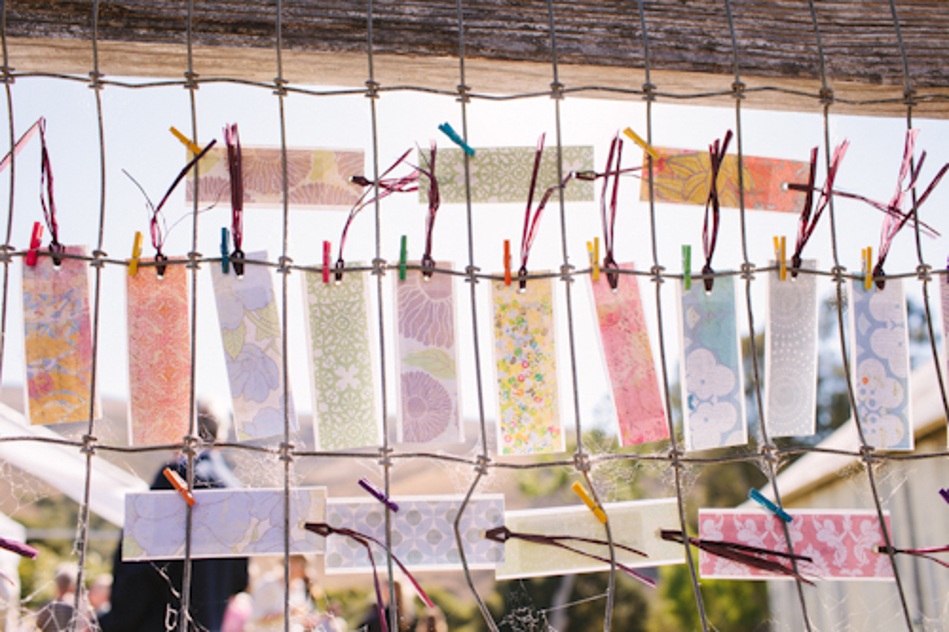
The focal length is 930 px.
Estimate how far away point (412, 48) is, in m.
0.583
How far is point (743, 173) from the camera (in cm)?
59.7
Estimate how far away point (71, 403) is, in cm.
53.7
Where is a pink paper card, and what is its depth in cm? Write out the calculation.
Location: (809, 539)
Endpoints: (699, 536), (883, 545)
Size in pixels = √((883 − 699)² + (545 − 536)²) = 184 px
Physical size ≈ 11.1 cm
Depth = focal length × physical size / size in pixels = 930 × 11.1 / 184 = 56.1 cm
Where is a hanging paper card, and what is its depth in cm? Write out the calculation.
Location: (221, 522)
Endpoints: (124, 528), (325, 519)
Size in pixels = √((325 − 124)² + (528 − 519)²) = 201 px
Physical size ≈ 11.5 cm
Depth = focal length × physical size / size in pixels = 930 × 11.5 / 201 = 53.2 cm
